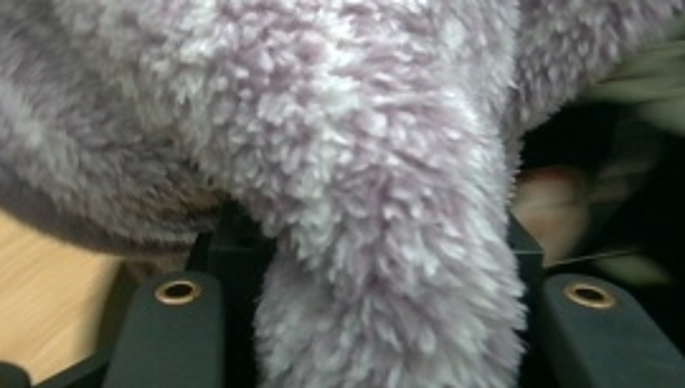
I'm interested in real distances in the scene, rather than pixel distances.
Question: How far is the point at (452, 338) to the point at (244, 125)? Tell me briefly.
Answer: It's about 3.3 cm.

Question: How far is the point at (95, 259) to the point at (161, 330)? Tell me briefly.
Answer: It's about 33.2 cm.

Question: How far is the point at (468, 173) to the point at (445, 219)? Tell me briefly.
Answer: It's about 0.6 cm.

